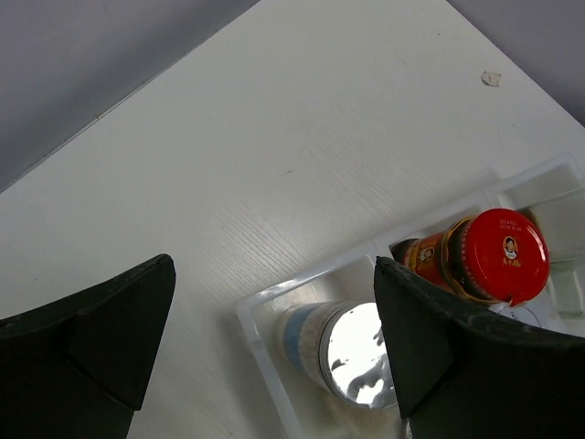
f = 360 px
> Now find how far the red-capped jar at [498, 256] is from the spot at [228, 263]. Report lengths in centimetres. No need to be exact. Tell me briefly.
About 22 cm, straight-line.
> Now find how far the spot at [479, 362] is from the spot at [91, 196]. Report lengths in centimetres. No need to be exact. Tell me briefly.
About 34 cm, straight-line.
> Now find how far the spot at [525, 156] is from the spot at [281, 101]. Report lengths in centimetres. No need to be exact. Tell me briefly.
About 31 cm, straight-line.
